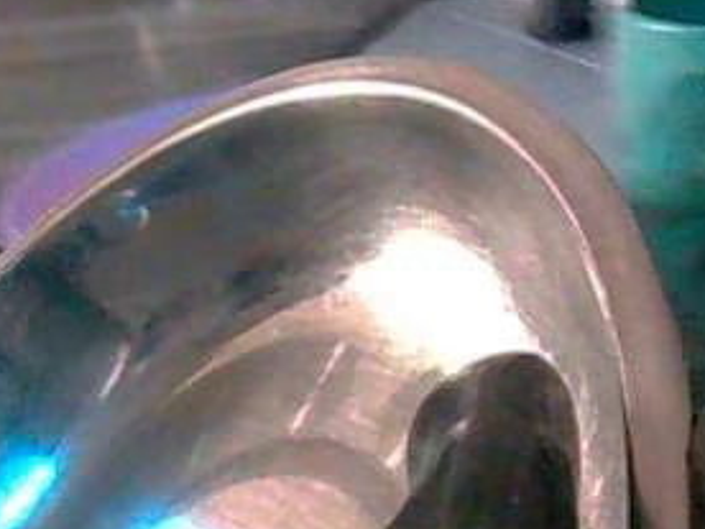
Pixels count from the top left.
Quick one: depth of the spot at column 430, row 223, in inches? 5.9 inches
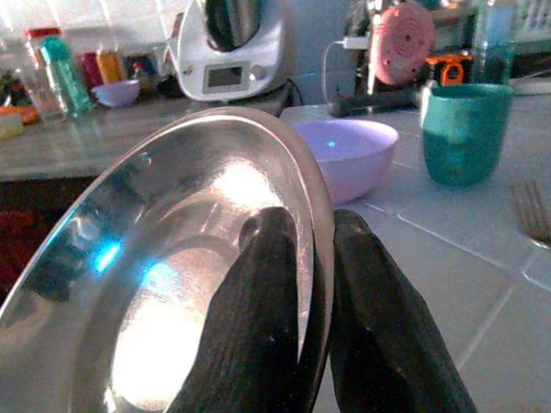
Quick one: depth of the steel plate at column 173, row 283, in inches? 6.3 inches
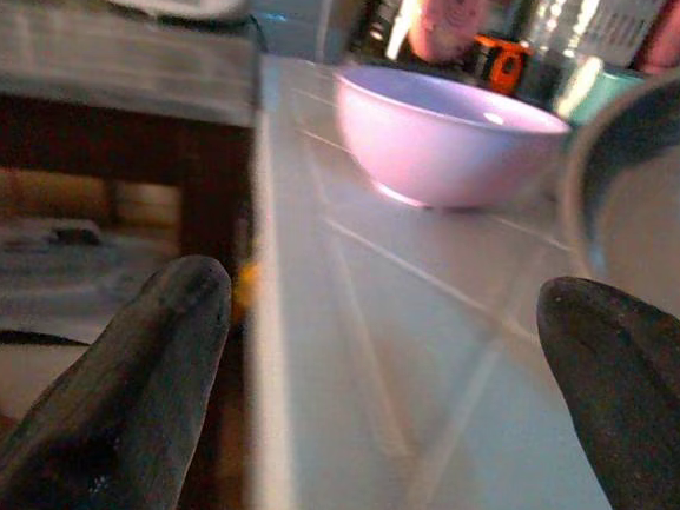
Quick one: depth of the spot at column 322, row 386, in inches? 6.1 inches
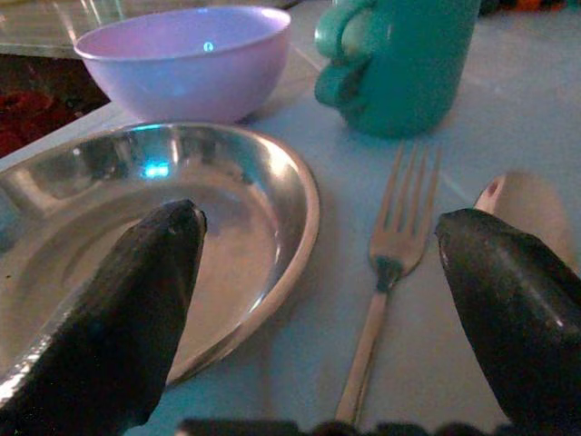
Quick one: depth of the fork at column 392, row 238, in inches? 6.1 inches
